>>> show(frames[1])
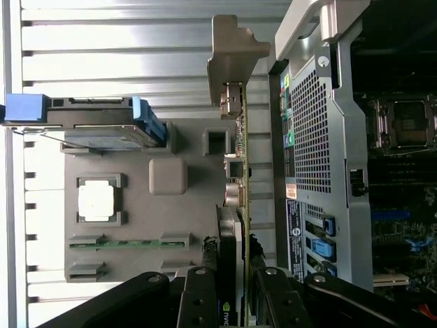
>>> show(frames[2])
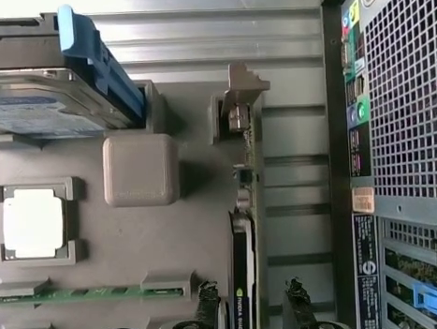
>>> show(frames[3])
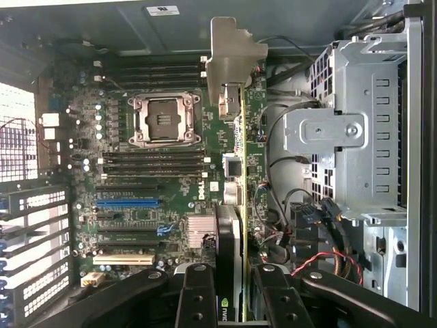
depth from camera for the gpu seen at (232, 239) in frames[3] It's roughly 12.4 cm from the lens.
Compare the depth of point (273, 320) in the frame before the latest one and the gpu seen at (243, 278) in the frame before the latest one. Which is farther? It would be point (273, 320) in the frame before the latest one.
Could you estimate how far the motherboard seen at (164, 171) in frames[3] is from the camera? That's 38.0 cm.
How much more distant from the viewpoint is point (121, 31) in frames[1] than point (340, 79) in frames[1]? 15.0 cm more distance.
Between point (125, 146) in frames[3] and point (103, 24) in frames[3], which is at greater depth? Point (125, 146) in frames[3] is deeper.
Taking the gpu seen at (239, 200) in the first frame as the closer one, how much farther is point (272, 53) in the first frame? Just about 19.5 cm.
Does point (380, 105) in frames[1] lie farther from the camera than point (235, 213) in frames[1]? yes
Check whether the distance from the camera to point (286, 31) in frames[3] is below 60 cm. yes
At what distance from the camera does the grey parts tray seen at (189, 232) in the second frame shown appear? About 28.7 cm from the camera.
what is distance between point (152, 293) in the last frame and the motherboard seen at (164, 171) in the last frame About 29.5 cm, straight-line.
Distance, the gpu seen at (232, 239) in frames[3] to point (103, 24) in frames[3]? Close to 29.0 cm.
